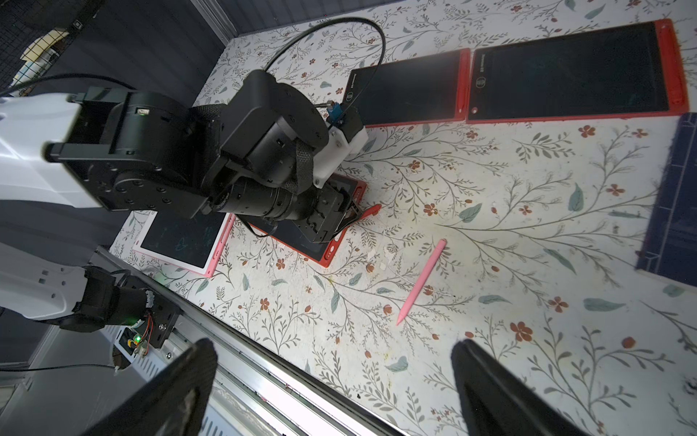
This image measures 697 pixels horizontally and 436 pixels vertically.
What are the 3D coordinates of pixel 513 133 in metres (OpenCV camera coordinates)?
(0.245, -0.104, 0.339)

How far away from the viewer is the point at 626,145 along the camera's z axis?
0.28 m

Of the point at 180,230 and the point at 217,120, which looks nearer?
the point at 217,120

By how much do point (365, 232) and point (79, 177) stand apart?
302 mm

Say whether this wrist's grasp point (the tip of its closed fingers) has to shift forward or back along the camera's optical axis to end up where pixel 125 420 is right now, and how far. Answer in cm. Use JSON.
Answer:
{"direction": "back", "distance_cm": 3.6}

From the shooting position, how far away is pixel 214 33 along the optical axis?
791 mm

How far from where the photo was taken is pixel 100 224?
0.64 m

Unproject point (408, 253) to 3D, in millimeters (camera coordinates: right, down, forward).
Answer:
(98, 51, 336)

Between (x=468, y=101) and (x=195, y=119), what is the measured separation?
14.83 inches

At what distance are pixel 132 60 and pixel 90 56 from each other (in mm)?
84

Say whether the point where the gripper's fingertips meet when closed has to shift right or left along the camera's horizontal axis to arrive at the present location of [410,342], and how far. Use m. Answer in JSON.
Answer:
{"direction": "right", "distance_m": 0.087}

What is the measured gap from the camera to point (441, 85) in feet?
1.34

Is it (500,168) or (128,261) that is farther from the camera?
(128,261)

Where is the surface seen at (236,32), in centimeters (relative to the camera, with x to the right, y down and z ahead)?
(-33.9, -56.3, 81.4)

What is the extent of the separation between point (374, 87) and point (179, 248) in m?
0.50

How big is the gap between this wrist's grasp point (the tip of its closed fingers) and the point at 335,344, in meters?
0.26

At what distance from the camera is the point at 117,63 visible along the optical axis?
611 mm

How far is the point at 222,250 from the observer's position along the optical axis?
0.47m

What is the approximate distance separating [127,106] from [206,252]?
355mm

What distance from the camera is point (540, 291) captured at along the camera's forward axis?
26.7 cm

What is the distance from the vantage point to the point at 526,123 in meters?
0.34

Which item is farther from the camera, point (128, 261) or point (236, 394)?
point (128, 261)

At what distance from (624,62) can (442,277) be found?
0.35 meters

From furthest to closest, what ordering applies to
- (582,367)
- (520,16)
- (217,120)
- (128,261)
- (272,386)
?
(128,261) → (520,16) → (272,386) → (582,367) → (217,120)

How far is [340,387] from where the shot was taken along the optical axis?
1.010ft

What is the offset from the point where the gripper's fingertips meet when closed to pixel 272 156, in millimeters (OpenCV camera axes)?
(-51, -92, 93)

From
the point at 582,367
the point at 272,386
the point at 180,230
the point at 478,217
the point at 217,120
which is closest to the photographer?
the point at 217,120
